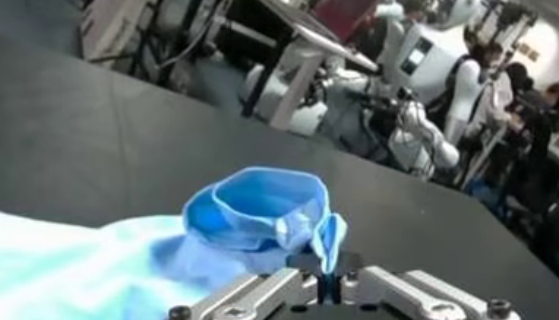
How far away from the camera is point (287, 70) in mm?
3175

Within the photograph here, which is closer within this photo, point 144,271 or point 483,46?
point 144,271

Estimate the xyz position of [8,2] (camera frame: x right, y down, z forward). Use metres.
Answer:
(-1.514, -0.883, 2.724)

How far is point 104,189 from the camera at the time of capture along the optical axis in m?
0.367

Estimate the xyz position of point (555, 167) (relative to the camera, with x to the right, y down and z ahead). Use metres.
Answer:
(1.884, 0.051, 3.169)

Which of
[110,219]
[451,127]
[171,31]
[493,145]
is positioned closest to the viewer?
[110,219]

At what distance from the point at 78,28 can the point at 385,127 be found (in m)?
1.965

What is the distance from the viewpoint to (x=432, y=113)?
1995 millimetres

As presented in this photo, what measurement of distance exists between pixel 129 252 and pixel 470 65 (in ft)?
5.843

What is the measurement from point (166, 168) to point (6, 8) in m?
2.752

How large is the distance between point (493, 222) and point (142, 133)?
60.8 centimetres

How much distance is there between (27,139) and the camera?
370 millimetres

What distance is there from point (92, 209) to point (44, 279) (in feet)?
0.269

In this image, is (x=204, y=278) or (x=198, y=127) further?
(x=198, y=127)

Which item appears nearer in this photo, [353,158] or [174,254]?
[174,254]

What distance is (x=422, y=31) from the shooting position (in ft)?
6.440

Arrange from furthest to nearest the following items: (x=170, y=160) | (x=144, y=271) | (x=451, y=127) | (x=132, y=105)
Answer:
(x=451, y=127)
(x=132, y=105)
(x=170, y=160)
(x=144, y=271)

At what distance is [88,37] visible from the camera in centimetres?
262.3

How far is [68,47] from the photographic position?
261.9 cm

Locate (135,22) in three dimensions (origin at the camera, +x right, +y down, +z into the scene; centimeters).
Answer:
(-69.1, -66.1, 232.7)

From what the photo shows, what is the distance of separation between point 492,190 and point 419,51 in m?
2.244

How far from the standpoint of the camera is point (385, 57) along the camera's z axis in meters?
2.090

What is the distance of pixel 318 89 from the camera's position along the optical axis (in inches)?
82.95
